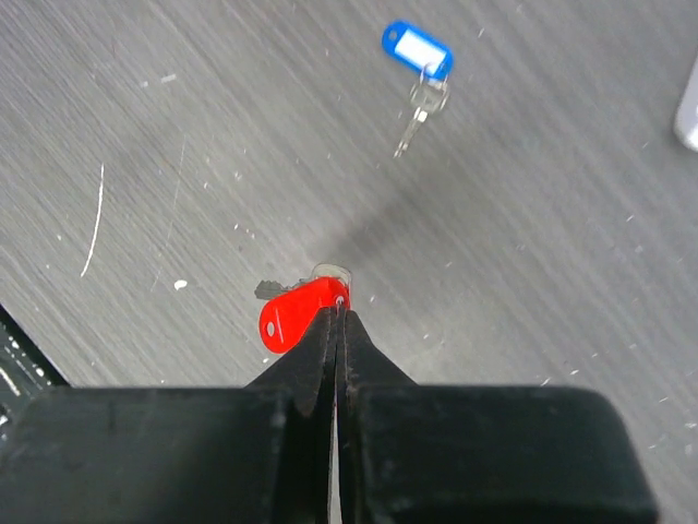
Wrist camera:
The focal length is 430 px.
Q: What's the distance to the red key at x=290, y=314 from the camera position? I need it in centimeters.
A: 16.3 cm
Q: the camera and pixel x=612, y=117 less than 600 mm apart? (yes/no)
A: yes
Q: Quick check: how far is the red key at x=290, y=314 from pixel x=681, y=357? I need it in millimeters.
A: 277 mm
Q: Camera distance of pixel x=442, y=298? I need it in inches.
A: 11.4 in
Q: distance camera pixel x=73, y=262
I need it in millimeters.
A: 300 mm
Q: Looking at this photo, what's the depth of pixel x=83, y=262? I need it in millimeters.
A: 300 mm
